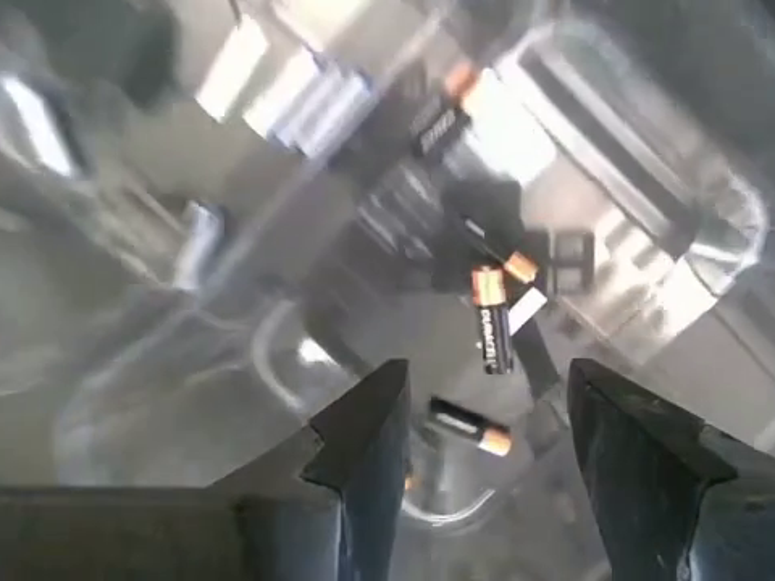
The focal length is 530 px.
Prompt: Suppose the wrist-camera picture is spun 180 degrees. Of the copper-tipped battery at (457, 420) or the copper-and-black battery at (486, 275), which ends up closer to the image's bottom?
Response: the copper-and-black battery

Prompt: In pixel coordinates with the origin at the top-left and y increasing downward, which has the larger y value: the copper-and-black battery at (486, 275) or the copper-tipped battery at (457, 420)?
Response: the copper-tipped battery

